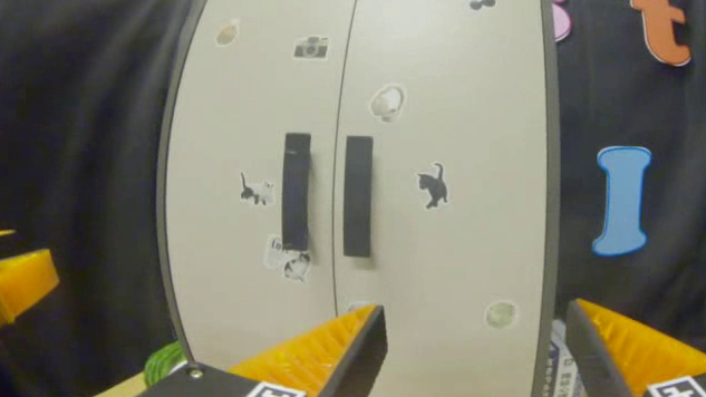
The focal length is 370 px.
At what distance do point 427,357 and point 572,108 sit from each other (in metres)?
0.646

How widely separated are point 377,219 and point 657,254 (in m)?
0.691

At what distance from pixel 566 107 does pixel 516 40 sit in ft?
1.266

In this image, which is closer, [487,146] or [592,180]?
[487,146]

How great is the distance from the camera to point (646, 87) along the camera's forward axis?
0.570 metres

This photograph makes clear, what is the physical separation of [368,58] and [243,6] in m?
0.230

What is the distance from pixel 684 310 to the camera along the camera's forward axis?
589mm

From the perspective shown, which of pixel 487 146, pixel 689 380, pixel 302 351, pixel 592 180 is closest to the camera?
pixel 689 380

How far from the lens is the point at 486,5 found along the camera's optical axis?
0.378 meters

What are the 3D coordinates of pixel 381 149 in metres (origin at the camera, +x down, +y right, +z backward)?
(-0.064, 0.033, -0.411)

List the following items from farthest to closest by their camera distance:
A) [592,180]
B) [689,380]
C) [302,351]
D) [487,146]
1. [592,180]
2. [487,146]
3. [302,351]
4. [689,380]

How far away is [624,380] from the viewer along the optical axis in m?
0.073

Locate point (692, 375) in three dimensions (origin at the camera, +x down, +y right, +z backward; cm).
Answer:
(7.0, 9.4, -6.0)

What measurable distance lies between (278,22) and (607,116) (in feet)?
2.287

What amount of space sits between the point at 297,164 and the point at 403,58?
0.192 meters

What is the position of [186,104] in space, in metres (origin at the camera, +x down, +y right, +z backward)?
(-0.138, -0.251, -0.463)

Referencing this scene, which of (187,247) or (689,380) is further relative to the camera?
(187,247)

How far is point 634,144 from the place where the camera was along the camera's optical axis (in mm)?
598

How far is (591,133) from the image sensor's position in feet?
2.076

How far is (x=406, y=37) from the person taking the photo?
1.316 feet

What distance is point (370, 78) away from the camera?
0.411m

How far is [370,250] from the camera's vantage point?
398 millimetres
